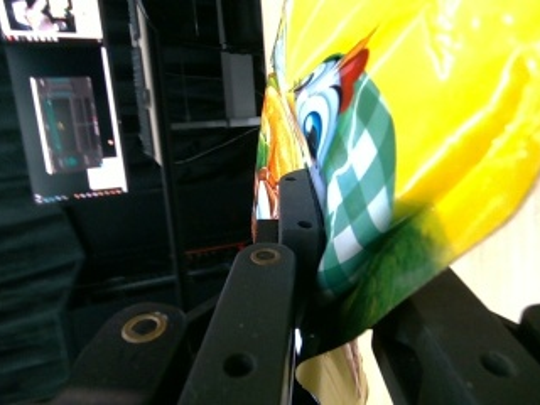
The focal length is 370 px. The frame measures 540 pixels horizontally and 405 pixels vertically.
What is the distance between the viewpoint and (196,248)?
2044mm

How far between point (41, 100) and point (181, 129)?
0.678 meters

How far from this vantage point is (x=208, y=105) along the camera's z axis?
1793mm

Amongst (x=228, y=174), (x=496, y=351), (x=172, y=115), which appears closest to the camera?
(x=496, y=351)

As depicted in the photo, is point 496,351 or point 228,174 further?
point 228,174

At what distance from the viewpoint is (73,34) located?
5.896ft

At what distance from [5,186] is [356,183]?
2.593 meters

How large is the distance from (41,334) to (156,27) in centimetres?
198.1

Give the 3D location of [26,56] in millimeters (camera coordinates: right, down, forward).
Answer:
(-1111, -668, 1738)

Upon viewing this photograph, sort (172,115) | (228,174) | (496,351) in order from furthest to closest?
(228,174) > (172,115) > (496,351)

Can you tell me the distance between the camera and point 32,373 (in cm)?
226.7

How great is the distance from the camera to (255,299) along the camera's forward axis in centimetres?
6.4

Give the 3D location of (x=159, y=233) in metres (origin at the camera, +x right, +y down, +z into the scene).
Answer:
(-0.559, 0.159, 1.904)

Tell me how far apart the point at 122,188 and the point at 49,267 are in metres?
0.841

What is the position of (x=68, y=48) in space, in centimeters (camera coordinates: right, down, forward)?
(-95.0, -73.0, 178.5)

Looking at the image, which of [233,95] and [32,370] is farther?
[32,370]

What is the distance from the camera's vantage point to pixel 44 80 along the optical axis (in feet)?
5.776

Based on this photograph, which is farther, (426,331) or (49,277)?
(49,277)

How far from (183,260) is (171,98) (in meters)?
0.880

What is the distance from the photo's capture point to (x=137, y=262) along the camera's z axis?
1876 mm

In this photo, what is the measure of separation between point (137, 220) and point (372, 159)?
1.930 meters

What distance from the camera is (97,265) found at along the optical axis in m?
1.831

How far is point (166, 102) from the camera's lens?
1262 millimetres
